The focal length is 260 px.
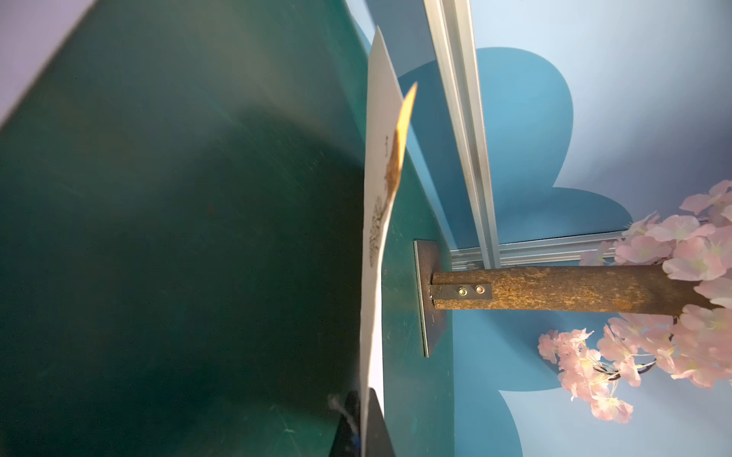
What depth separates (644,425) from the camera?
1.200 feet

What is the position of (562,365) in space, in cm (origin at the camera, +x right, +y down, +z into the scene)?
(31.4, 16.8, 39.7)

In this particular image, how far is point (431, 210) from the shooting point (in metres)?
0.427

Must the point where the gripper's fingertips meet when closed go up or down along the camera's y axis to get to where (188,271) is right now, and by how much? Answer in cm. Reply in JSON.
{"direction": "up", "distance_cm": 4.3}

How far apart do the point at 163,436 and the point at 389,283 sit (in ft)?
0.635

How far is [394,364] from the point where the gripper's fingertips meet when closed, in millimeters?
158

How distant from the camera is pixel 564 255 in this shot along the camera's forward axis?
1.691 ft

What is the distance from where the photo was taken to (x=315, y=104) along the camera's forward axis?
0.166m

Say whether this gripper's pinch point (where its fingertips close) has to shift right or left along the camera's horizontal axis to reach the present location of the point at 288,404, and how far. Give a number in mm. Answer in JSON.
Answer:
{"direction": "left", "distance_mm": 35}

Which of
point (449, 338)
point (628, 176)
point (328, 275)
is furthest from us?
point (449, 338)

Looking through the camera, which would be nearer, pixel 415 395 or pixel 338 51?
pixel 338 51

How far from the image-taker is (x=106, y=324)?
0.071 metres

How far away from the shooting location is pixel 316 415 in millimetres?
142

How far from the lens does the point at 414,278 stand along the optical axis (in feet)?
1.046

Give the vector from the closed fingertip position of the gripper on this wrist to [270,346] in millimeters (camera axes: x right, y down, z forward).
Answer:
(-42, -8, 24)

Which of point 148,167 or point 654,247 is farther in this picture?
point 654,247

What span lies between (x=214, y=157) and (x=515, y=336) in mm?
526

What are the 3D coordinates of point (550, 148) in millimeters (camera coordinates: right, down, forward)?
(241, -120, 324)

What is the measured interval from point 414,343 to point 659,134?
0.355 metres

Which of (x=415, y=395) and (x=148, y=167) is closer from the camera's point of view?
(x=148, y=167)

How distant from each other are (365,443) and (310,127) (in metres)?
0.153

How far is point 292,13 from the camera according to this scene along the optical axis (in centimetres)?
15.3

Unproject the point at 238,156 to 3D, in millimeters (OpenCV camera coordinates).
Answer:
(-54, -38, 112)

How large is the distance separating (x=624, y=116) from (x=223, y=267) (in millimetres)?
410

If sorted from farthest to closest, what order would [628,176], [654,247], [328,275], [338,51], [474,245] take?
[474,245] → [628,176] → [654,247] → [338,51] → [328,275]

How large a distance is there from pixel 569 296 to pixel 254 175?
0.331m

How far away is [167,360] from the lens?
8.3 centimetres
